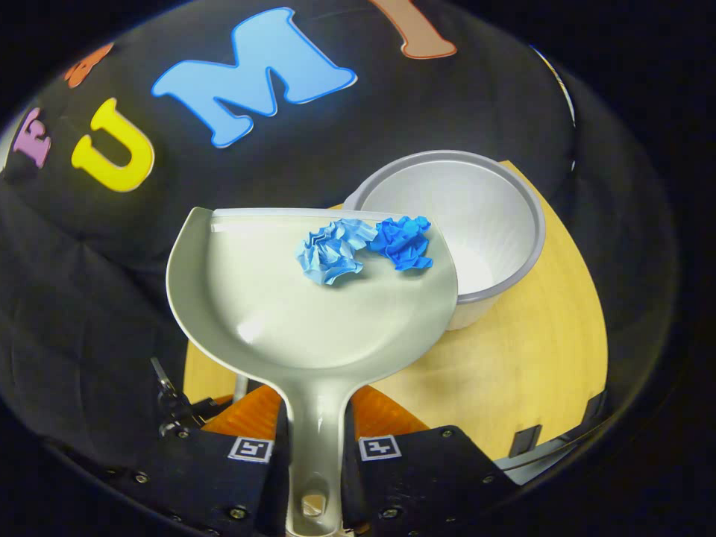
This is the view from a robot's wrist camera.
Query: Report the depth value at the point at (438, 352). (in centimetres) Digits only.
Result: 41.8
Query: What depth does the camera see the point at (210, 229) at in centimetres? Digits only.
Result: 16.1
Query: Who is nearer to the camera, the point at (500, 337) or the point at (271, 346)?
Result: point at (271, 346)
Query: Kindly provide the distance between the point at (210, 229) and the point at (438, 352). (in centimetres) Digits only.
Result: 43.5
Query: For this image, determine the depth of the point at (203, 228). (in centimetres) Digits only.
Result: 15.5
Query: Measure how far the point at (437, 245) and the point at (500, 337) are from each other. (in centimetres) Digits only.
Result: 34.5
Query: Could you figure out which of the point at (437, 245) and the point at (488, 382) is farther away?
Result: point at (488, 382)
